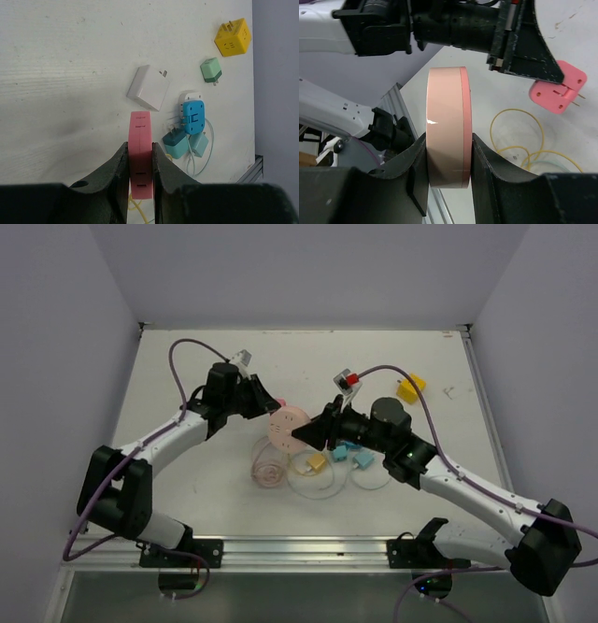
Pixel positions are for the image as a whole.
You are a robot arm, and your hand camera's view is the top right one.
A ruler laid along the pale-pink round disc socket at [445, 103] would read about 0.08m.
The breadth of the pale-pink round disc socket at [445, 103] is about 0.03m.
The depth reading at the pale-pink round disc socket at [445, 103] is 0.11m.
